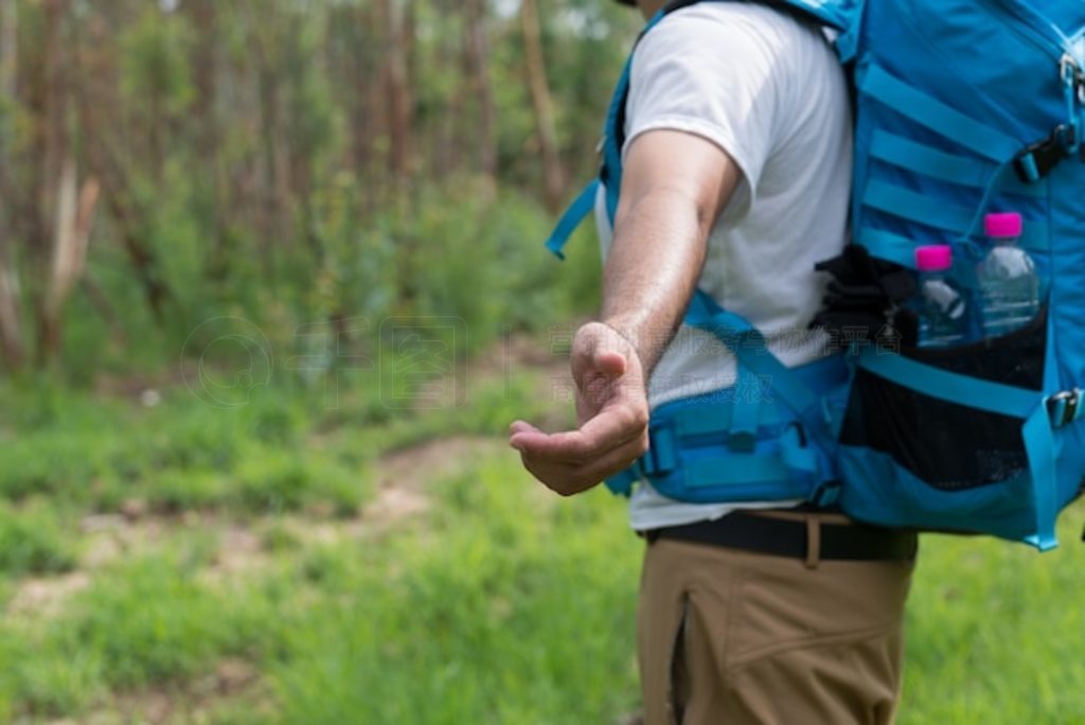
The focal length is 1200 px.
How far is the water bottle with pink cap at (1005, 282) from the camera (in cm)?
148.5
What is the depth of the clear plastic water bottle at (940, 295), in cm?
152.4
